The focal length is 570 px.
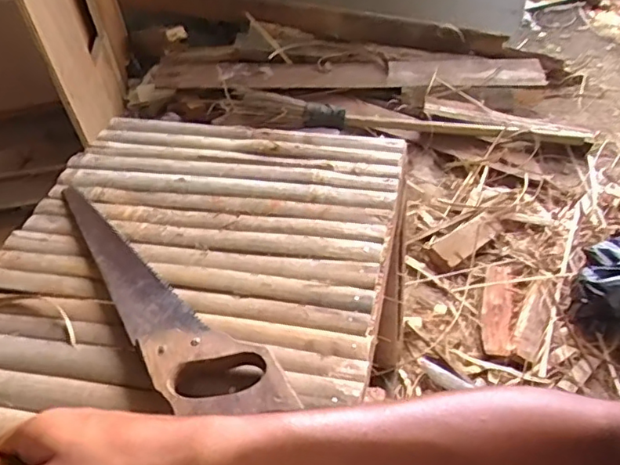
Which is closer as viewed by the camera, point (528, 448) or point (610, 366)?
point (528, 448)

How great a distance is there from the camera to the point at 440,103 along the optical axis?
1.461m

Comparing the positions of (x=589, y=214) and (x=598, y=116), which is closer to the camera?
(x=589, y=214)

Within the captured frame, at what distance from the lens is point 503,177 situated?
1.349m

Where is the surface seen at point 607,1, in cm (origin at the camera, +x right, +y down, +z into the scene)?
(108.1, -84.1, 200.0)

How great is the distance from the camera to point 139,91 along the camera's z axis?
1581mm

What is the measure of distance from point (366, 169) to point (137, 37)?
3.918ft

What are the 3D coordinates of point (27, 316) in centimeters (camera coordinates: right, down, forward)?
(-27.0, 8.1, 56.2)

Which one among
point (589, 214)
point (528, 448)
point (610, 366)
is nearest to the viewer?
point (528, 448)

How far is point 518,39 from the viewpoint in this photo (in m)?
1.767

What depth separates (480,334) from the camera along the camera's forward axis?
105.0cm

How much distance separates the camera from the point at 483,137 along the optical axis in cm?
138.5

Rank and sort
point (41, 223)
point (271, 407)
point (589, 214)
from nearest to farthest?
1. point (271, 407)
2. point (41, 223)
3. point (589, 214)

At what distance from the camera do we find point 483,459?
0.315 meters

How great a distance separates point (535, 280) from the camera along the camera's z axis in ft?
3.632

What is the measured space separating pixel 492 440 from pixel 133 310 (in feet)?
1.120

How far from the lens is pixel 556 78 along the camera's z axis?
1636 mm

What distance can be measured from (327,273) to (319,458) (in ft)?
0.863

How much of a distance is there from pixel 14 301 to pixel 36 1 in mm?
785

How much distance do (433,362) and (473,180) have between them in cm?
51.4

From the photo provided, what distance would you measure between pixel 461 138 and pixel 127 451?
48.94 inches

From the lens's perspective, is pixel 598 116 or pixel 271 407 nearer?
pixel 271 407

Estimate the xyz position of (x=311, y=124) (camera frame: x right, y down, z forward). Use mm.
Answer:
(4, -263, 1371)
